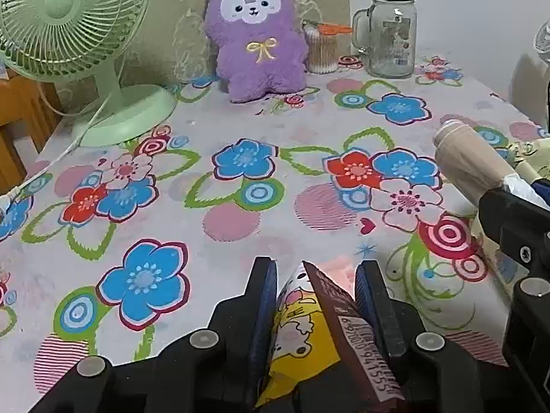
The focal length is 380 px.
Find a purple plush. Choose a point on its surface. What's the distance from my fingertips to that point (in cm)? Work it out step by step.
Where the fingertips would meet: pixel (311, 269), depth: about 13.1 cm
Purple plush: pixel (262, 55), depth: about 50.9 cm
Ahead = object depth - fingertip depth = 50.9 - 13.1 = 37.8 cm
Right of the fingertips: about -6.9 cm
Down from the fingertips: about -19.9 cm
Distance = sqrt(ahead^2 + right^2 + down^2) = sqrt(37.8^2 + (-6.9)^2 + (-19.9)^2) = 43.3 cm
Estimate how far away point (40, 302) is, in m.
0.25
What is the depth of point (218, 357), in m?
0.07
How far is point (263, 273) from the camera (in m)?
0.10
